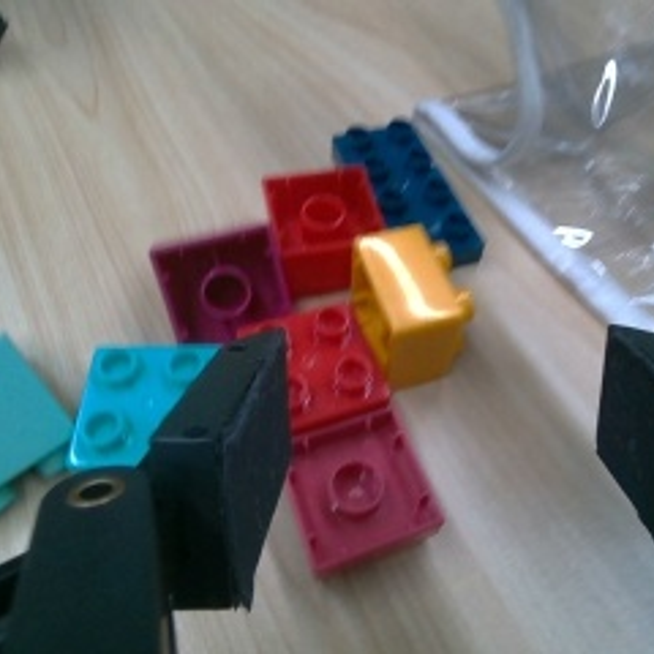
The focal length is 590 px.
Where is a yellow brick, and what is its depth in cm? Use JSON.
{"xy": [412, 303], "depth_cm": 14.7}
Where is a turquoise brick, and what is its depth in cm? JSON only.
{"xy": [129, 401], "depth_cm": 14.0}
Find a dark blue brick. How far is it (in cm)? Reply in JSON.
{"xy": [412, 183], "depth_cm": 20.0}
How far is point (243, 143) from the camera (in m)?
0.22
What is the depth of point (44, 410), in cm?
13.7
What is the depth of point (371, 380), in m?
0.14
